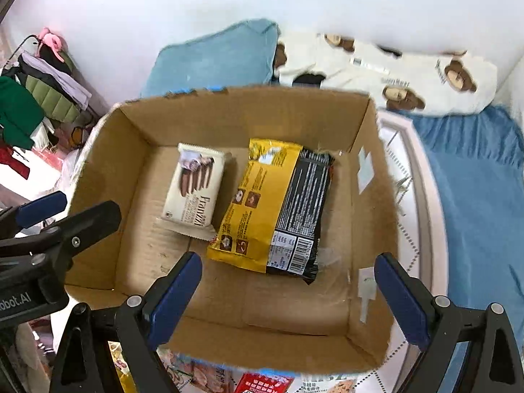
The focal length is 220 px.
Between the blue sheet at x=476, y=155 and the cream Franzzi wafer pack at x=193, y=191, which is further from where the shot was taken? the blue sheet
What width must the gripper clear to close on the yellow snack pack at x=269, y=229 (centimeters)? 9.2 centimeters
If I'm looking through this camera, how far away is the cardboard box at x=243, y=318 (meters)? 0.209 meters
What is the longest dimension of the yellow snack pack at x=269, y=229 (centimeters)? 14.8 centimeters
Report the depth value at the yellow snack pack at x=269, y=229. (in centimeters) 21.6 centimeters
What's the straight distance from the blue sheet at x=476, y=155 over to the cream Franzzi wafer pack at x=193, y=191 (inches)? 35.0 inches
